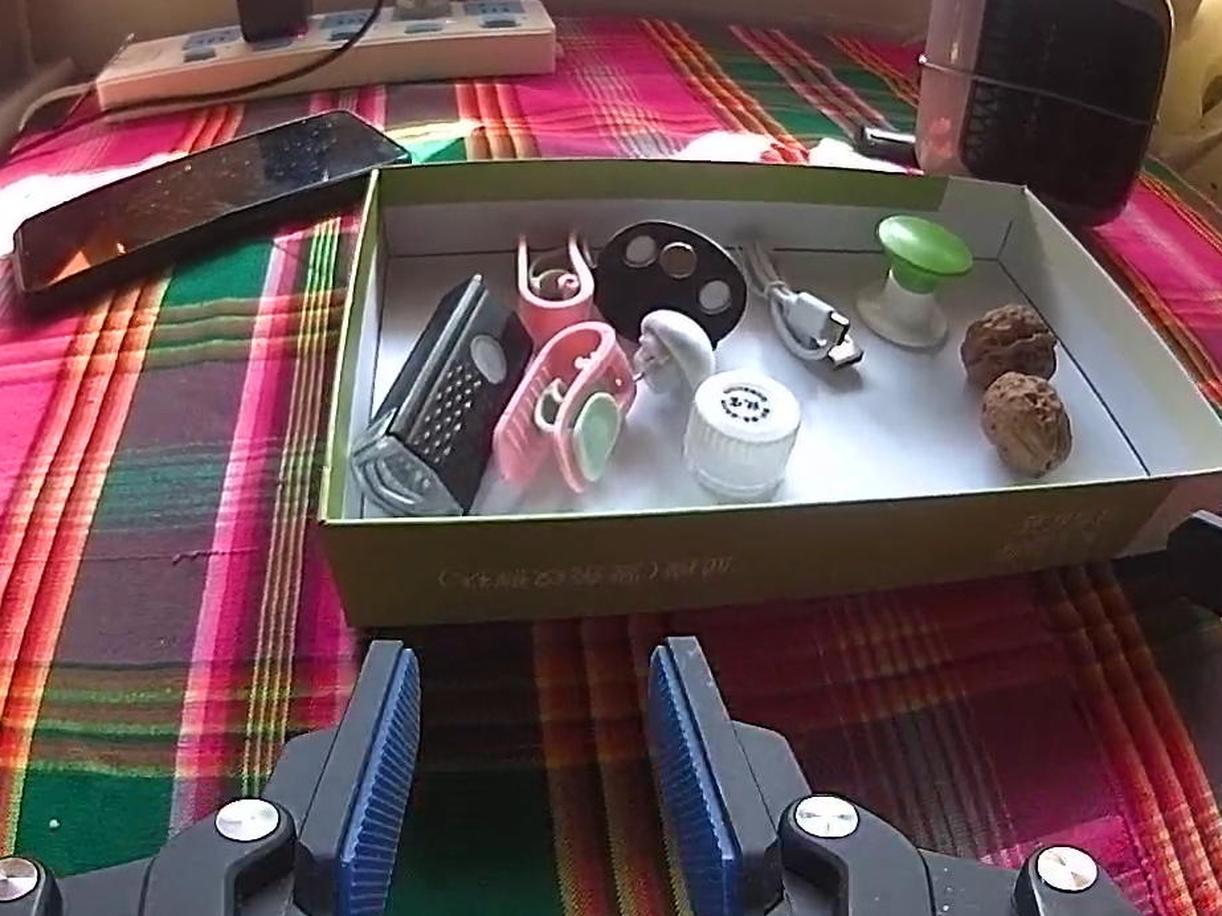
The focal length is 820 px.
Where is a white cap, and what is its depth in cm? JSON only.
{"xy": [740, 430], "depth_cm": 18.5}
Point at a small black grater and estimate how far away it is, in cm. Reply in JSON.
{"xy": [444, 405], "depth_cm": 18.0}
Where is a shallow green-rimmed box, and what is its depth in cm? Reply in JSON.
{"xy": [730, 568], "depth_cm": 16.1}
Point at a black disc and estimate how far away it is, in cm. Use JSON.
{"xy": [669, 272], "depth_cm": 22.2}
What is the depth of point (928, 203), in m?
0.261
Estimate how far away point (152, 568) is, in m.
0.180
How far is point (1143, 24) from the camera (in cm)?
23.4
